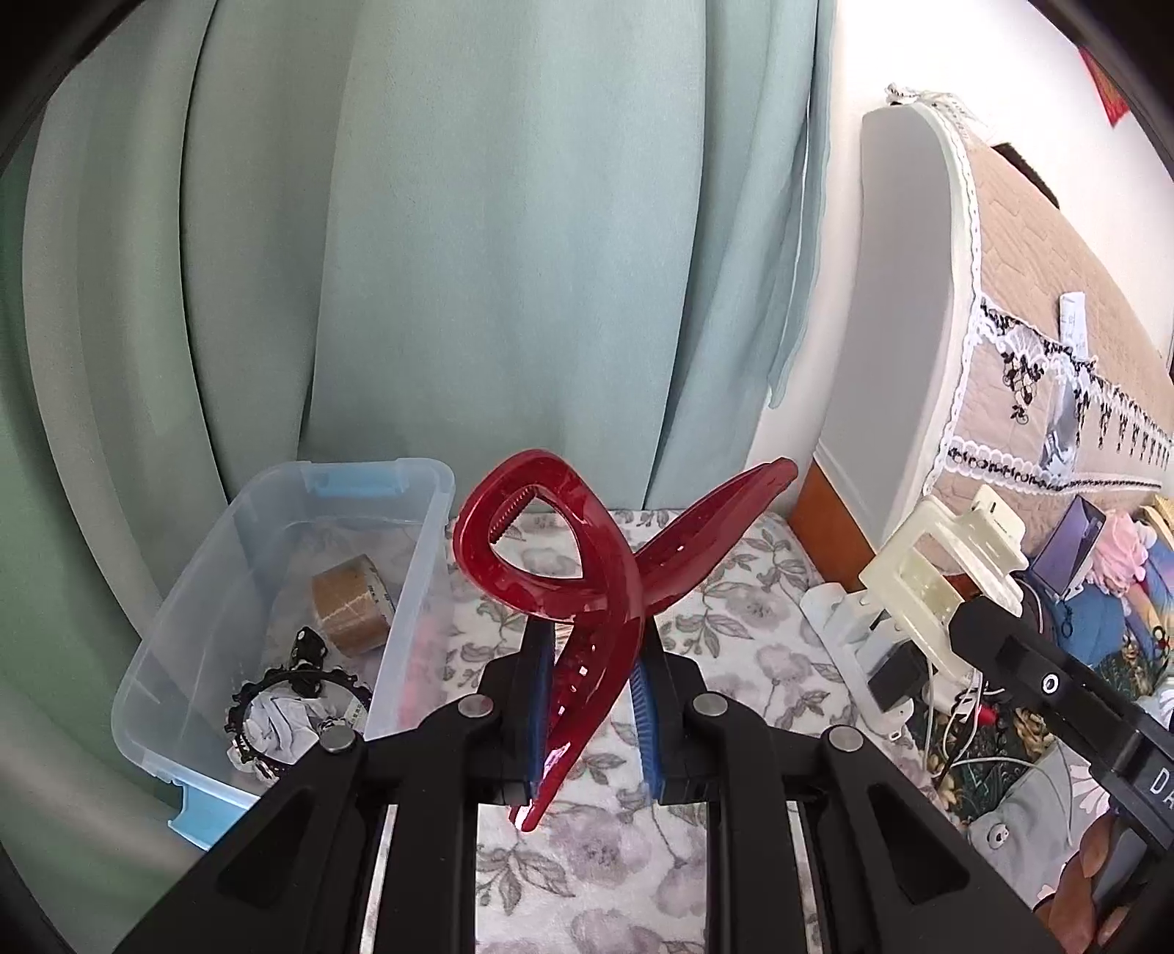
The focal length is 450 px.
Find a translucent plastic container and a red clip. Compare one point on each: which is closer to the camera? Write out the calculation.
Translucent plastic container: pixel (299, 518), depth: about 37.8 cm
Red clip: pixel (621, 588), depth: about 9.9 cm
Compare the depths: 9.9 < 37.8
Closer to the camera: red clip
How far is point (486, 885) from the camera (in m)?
0.23
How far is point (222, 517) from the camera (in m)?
0.29
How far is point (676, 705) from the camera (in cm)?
8.0
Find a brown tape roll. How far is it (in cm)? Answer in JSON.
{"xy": [352, 604], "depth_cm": 34.3}
